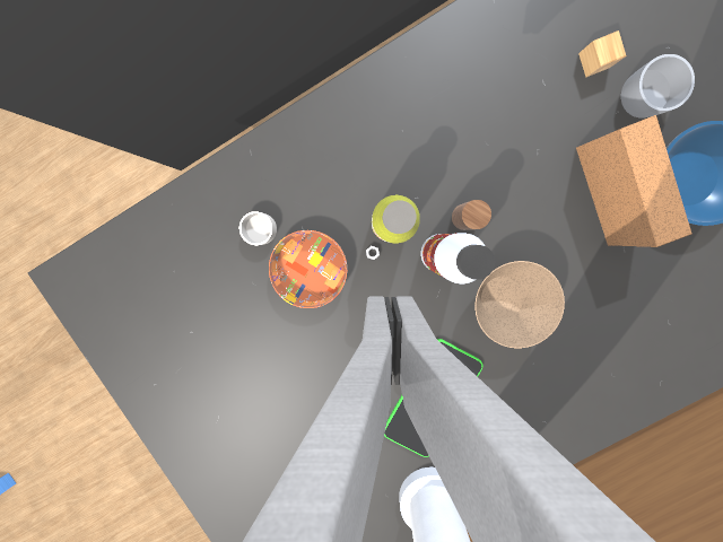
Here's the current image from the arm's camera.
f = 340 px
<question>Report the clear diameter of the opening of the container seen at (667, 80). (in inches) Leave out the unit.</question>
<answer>2</answer>
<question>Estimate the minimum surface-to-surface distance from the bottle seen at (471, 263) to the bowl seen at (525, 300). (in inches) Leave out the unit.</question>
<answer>1</answer>
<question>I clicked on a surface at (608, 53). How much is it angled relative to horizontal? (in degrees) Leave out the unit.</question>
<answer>0</answer>
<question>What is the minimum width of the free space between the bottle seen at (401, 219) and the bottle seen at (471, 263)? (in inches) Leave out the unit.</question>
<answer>1</answer>
